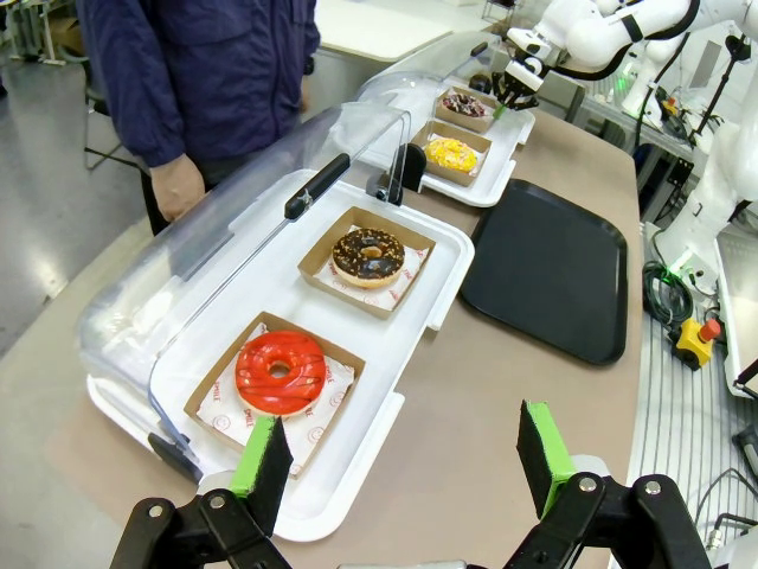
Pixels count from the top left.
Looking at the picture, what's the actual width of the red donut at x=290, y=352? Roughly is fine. Approximately 9 cm.
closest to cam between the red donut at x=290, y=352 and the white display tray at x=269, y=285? The red donut.
